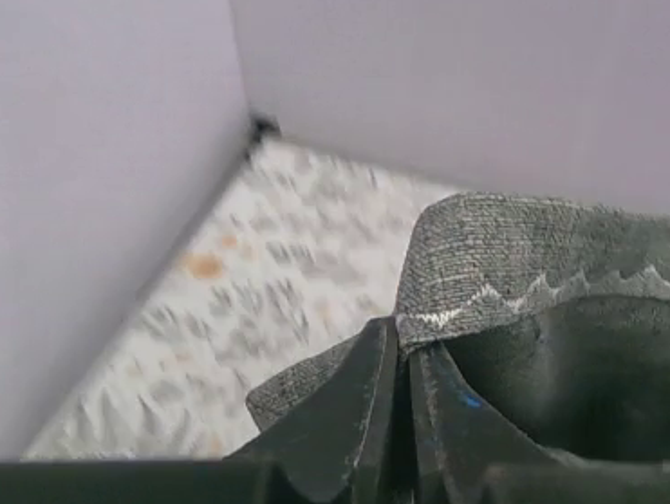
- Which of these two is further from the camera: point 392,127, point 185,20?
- point 392,127
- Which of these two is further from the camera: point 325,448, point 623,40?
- point 623,40
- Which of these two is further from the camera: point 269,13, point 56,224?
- point 269,13
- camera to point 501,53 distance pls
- approx. 65 cm
